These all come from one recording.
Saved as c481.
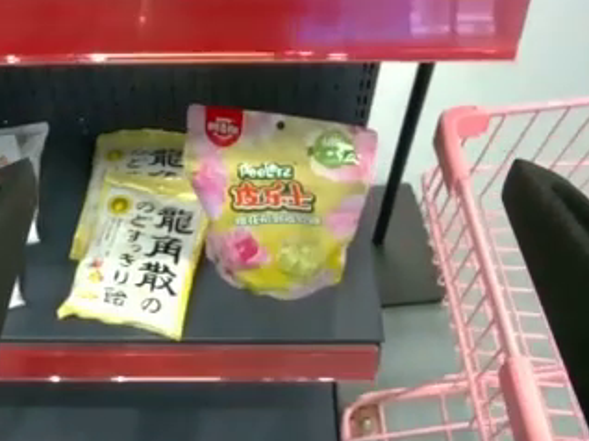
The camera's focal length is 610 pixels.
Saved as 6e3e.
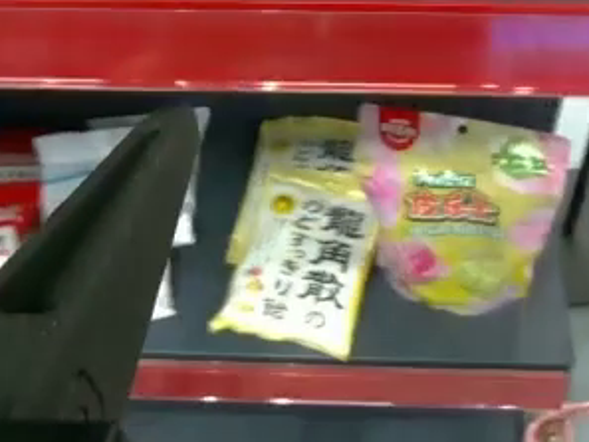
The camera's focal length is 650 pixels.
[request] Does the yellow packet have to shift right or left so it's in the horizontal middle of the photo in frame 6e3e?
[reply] left
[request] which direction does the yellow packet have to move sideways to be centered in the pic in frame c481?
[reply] right
